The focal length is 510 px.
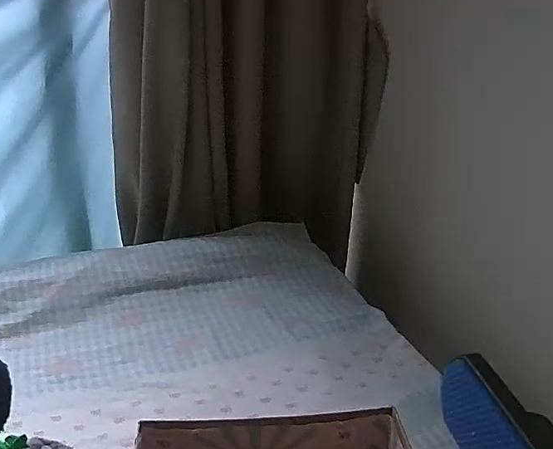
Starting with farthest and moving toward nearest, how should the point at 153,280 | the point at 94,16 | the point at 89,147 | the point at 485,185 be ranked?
the point at 89,147
the point at 94,16
the point at 153,280
the point at 485,185

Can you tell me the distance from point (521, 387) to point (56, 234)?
107.8cm

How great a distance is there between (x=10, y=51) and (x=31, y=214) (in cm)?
39.9

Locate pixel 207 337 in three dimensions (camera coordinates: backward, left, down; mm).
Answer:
(-828, 113, 187)

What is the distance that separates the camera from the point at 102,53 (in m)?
1.03

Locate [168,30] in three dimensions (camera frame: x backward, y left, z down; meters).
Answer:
(-0.871, 0.191, -0.355)

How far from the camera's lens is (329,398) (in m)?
0.72

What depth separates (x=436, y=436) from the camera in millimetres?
663

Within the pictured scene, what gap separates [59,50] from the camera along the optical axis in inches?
39.59

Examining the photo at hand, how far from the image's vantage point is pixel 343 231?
120.2 cm

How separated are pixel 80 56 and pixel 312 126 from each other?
54.8 centimetres

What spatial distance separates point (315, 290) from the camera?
3.135ft

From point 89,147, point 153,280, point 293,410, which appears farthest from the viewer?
point 89,147

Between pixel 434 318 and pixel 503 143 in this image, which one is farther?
pixel 434 318

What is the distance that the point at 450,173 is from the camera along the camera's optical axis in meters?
0.88

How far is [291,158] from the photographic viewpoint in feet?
3.83

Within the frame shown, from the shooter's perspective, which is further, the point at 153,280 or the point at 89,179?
the point at 89,179

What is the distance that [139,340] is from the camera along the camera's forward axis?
2.654 feet

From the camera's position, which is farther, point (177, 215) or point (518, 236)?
point (177, 215)

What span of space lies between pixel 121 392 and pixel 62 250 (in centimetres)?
61.3

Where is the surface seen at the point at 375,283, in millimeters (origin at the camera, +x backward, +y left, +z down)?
(-1158, -229, 135)

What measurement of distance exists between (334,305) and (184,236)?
14.97 inches

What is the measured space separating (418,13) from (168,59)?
477 millimetres
